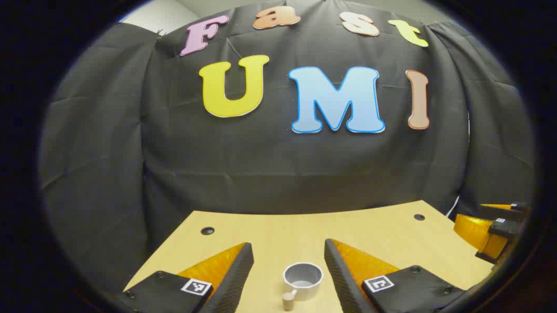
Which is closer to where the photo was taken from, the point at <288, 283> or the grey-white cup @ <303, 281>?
the point at <288, 283>
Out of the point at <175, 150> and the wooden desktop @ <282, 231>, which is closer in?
the wooden desktop @ <282, 231>
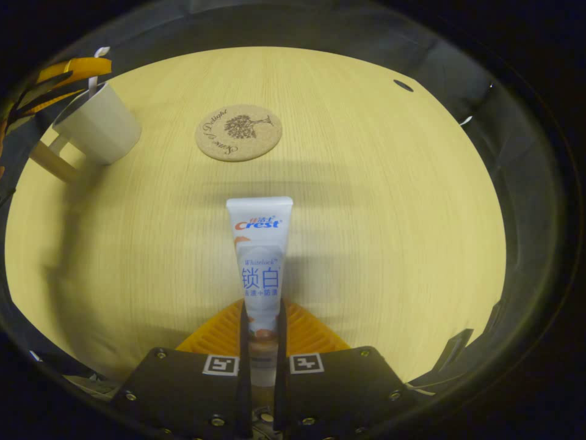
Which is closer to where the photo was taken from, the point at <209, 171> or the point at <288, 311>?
the point at <288, 311>
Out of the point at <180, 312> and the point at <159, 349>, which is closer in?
the point at <159, 349>
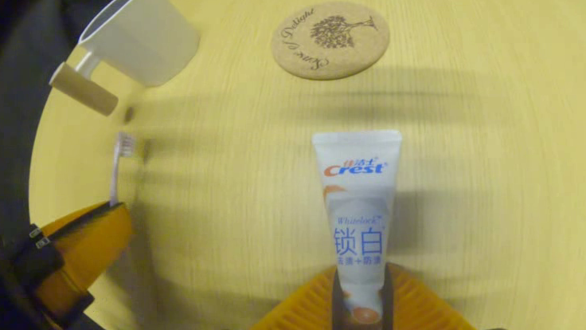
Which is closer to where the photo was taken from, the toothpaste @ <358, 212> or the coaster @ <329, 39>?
the toothpaste
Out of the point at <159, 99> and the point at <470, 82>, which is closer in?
the point at <470, 82>
